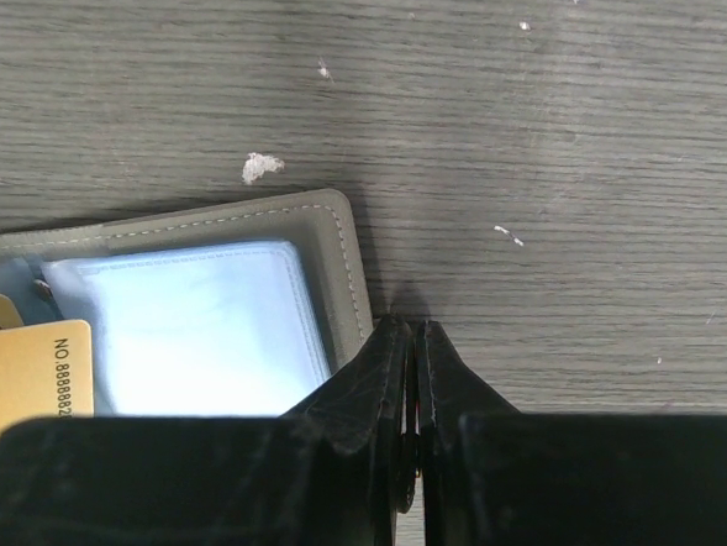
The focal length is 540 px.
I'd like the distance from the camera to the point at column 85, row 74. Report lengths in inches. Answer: 4.7in.
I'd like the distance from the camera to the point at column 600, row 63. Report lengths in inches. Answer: 4.6in.
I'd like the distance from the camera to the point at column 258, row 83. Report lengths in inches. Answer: 4.7in.
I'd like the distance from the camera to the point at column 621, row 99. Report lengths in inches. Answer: 4.7in.
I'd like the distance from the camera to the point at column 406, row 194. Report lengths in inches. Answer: 5.2in.
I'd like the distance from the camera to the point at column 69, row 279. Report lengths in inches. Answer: 5.4in.
